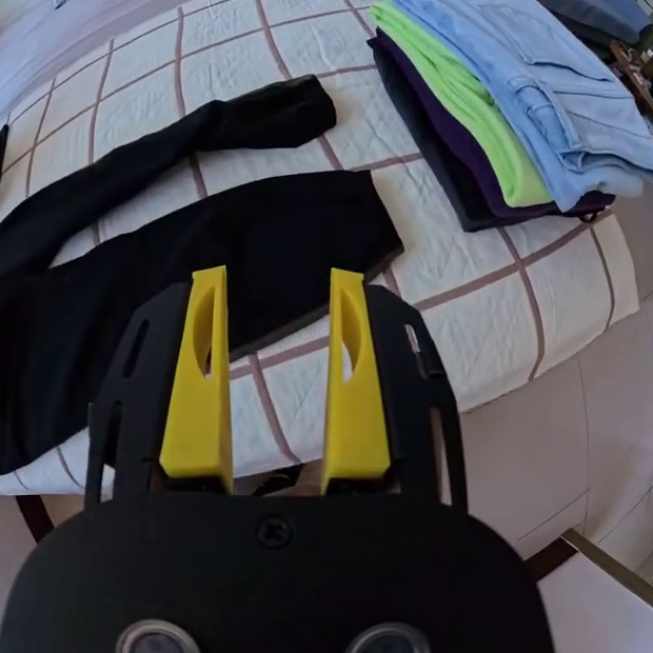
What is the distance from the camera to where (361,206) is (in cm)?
33.1

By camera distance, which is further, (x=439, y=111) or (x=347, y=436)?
(x=439, y=111)

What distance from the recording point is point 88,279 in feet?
1.030

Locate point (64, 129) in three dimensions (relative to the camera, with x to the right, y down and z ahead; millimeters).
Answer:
(-501, -393, 343)

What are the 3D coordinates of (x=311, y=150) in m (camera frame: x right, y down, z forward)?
(-0.014, -0.231, 0.347)

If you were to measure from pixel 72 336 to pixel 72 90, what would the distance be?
585 mm

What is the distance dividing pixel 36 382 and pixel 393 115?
0.666 m

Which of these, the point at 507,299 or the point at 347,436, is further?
the point at 507,299

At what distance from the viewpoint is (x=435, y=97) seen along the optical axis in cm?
28.9

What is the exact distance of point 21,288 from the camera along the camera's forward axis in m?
0.297

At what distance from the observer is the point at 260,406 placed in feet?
1.075

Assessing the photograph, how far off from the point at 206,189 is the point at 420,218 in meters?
0.277

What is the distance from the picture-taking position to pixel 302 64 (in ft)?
1.167

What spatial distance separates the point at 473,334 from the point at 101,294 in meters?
0.474

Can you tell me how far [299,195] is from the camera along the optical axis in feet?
1.089

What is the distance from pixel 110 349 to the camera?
30.7 cm

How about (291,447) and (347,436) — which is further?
(291,447)

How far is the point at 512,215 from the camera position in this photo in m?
0.278

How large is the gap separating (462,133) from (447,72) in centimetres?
7.3

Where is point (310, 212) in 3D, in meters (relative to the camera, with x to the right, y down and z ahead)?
(-0.017, -0.134, 0.330)

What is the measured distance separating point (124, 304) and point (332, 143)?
0.346m
